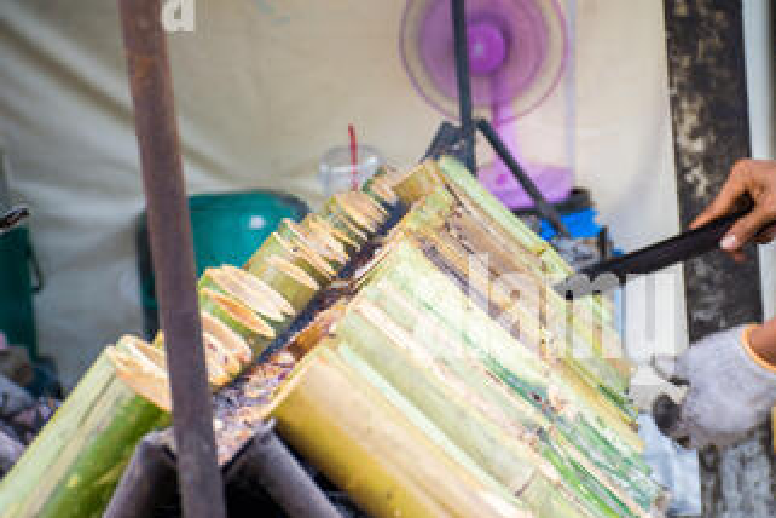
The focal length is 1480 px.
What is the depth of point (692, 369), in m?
1.85
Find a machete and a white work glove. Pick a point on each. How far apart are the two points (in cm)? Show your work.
Machete: at (666, 252), depth ≈ 182.8 cm
White work glove: at (721, 390), depth ≈ 181.1 cm
Offset in the image plane ≈ 18.3 cm
Depth offset = 182.8 - 181.1 = 1.7 cm
Total distance = √(offset in the image plane² + depth offset²) = √(18.3² + 1.7²) = 18.4 cm
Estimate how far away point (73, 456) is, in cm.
130.2
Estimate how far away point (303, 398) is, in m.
1.26
